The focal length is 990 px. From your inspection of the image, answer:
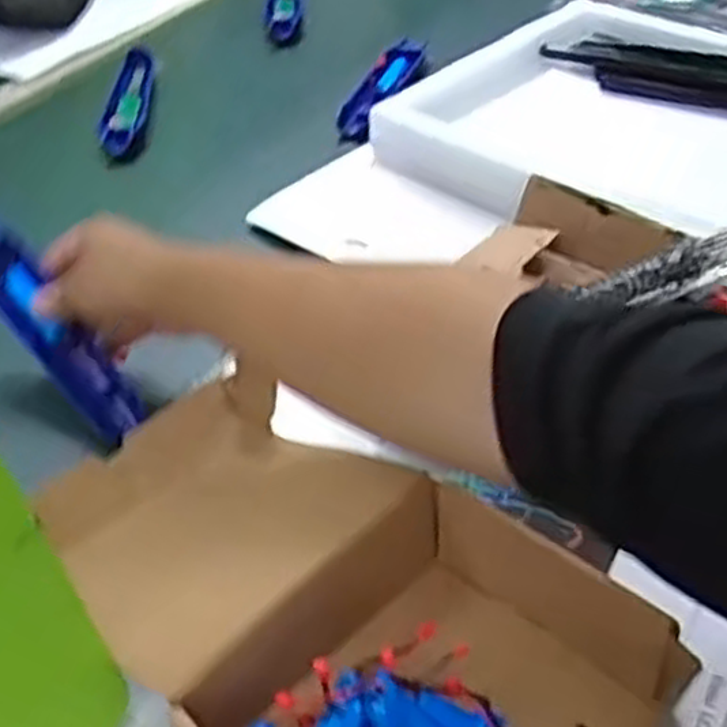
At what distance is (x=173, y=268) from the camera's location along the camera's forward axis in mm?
499

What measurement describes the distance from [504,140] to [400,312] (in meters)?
0.397

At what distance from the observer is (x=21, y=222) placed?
83.5 centimetres

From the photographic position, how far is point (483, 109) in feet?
2.563

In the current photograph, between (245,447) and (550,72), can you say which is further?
(550,72)

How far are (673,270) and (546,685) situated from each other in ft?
0.822

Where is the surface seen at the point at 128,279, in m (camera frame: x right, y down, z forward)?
(-0.122, -0.043, 0.515)

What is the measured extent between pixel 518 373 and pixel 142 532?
227 millimetres

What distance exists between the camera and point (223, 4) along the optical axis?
1.037m

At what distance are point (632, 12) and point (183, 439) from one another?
562mm

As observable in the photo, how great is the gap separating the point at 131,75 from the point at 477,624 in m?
0.634

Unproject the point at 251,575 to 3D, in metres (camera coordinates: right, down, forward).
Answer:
(-0.054, 0.102, 0.469)

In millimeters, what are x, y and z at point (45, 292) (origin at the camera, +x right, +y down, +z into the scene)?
(-191, -43, 599)

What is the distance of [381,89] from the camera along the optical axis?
87.6 centimetres

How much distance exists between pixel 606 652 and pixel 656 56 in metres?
0.535

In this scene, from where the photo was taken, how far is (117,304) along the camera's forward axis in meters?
0.530

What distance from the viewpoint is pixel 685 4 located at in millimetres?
862

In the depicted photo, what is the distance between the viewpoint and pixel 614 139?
786mm

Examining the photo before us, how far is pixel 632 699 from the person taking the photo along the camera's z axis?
1.373 ft
